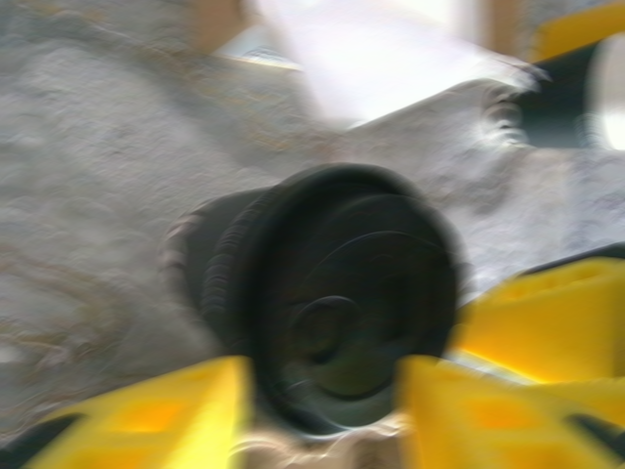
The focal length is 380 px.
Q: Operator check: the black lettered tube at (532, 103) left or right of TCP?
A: right
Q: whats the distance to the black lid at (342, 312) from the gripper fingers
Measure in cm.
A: 2.3 cm
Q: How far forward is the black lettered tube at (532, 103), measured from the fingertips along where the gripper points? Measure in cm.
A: 24.9 cm
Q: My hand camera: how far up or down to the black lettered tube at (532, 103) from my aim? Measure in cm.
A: 3.6 cm up
